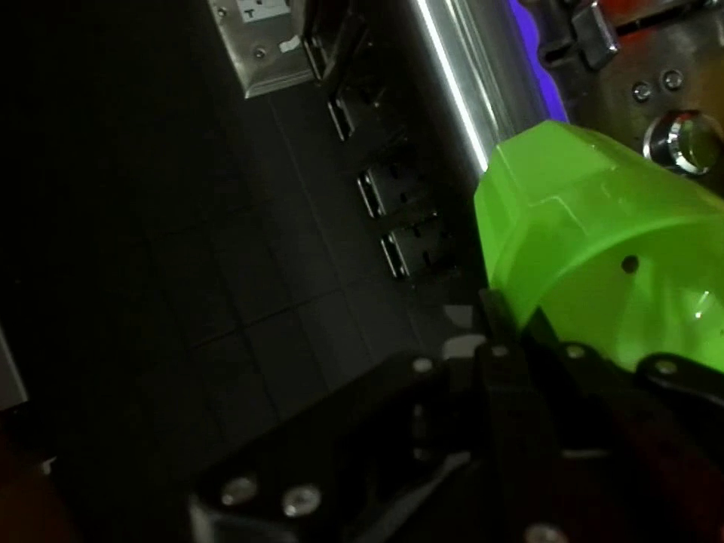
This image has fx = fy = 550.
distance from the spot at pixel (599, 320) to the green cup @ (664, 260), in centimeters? 3.3
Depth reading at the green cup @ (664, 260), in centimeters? 19.5
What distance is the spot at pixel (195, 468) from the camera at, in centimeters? 47.5
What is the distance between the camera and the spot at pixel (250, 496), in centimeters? 8.5
